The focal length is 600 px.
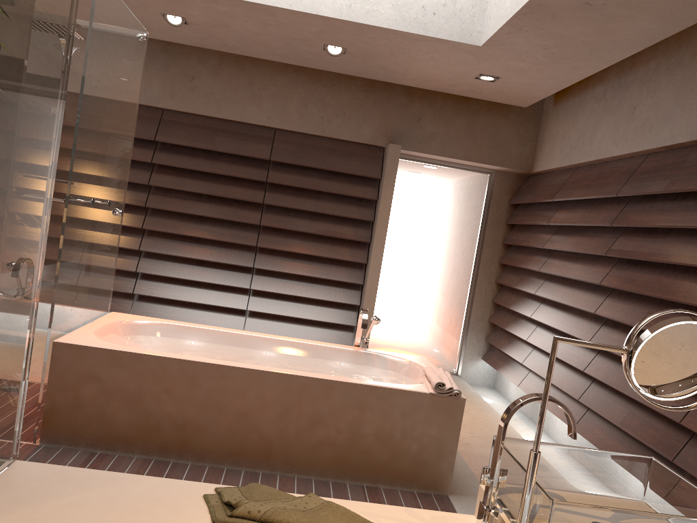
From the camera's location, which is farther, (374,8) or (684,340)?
(374,8)

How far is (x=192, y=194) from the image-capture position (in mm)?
5269

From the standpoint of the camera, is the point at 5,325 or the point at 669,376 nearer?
the point at 669,376

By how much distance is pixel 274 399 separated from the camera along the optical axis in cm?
293

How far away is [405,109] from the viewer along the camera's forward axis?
17.6 ft

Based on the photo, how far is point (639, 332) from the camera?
3.46m

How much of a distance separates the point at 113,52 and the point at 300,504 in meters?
2.60

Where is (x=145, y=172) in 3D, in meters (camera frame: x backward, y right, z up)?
(-5.18, -1.75, 0.76)

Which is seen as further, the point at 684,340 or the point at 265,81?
the point at 265,81

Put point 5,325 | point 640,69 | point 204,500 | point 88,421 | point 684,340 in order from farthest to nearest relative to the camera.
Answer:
point 640,69 → point 88,421 → point 204,500 → point 5,325 → point 684,340

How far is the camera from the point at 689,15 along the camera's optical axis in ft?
9.44

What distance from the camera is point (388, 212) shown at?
5.16 metres

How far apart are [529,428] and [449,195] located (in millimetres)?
2227

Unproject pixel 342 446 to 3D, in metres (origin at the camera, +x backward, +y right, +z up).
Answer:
(-2.97, -0.03, -0.91)

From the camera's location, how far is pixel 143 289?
522cm

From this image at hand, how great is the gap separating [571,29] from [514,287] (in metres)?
2.48

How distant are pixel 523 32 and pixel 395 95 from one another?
1.99m

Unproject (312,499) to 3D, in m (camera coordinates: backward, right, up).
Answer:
(-1.35, -0.08, -0.53)

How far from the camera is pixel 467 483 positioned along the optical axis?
3215 mm

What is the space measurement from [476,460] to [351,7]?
2.85m

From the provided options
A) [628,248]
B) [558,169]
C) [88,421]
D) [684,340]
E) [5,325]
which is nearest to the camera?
[684,340]

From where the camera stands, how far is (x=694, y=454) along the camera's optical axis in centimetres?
280

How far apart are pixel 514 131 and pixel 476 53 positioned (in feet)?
5.39
